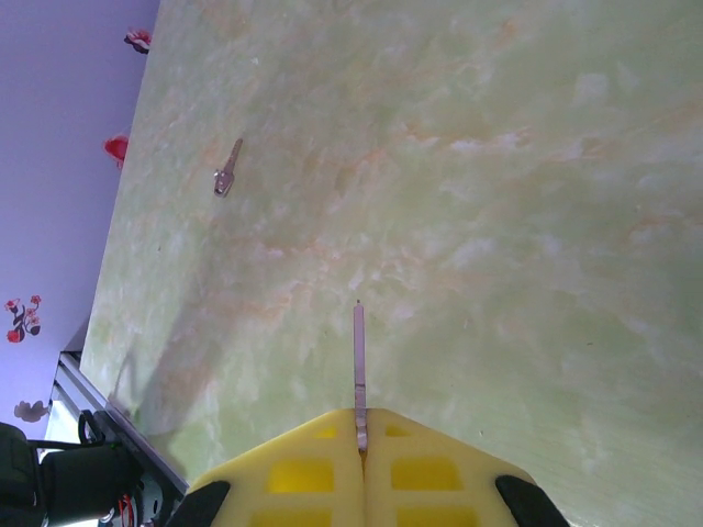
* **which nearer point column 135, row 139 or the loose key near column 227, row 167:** The loose key near column 227, row 167
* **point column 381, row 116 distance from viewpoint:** 10.1 in
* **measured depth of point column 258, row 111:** 14.0 in
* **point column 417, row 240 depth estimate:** 8.7 in
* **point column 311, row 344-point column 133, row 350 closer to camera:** Point column 311, row 344
